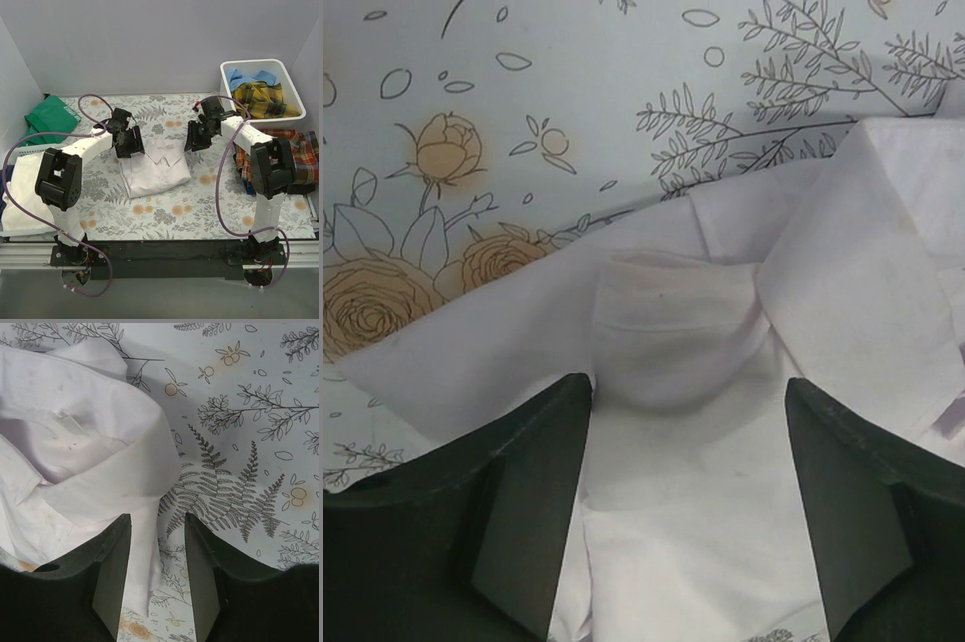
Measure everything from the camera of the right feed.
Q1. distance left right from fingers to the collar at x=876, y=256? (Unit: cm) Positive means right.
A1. 5.4

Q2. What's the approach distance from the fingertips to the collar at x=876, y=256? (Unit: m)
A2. 0.029

